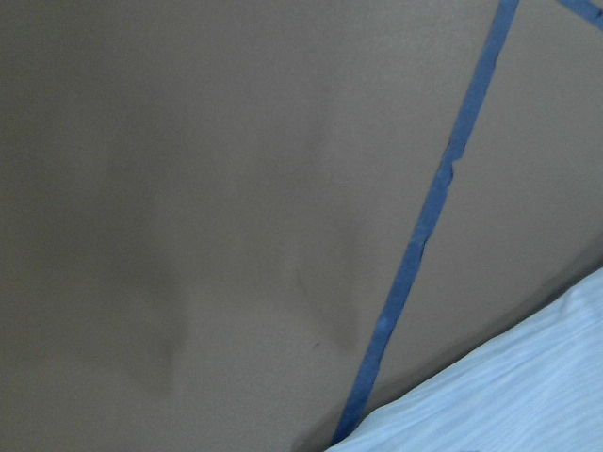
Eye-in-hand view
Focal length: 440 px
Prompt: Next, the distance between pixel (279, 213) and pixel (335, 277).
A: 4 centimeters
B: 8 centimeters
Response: A

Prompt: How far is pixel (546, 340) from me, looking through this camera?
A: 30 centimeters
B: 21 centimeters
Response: B

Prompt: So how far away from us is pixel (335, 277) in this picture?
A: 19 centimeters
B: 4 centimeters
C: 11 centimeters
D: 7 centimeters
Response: A

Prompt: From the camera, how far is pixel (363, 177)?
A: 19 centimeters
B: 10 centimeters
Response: A

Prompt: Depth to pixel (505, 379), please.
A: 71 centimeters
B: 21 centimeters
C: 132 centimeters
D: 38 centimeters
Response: B

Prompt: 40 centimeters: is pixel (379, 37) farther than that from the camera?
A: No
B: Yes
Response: A

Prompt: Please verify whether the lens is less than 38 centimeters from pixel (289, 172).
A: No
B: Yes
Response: B

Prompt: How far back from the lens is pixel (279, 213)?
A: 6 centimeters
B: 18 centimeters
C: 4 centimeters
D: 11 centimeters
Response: B

